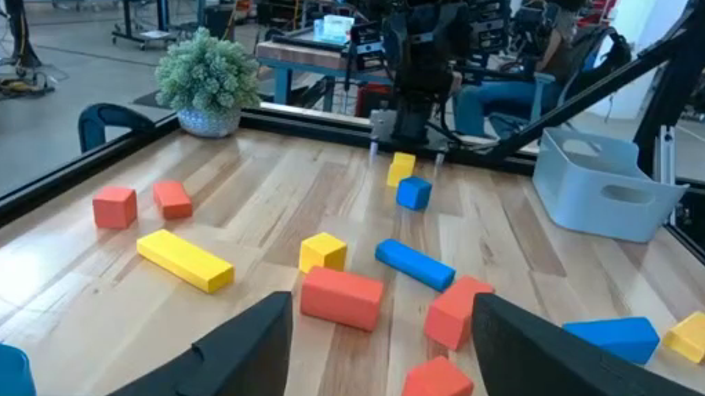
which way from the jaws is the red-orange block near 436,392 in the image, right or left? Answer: right
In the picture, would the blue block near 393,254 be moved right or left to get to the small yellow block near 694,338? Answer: right
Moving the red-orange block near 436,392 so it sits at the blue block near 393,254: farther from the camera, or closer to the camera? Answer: farther
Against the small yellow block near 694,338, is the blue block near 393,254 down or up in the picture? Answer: up
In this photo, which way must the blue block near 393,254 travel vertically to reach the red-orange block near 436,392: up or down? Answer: down
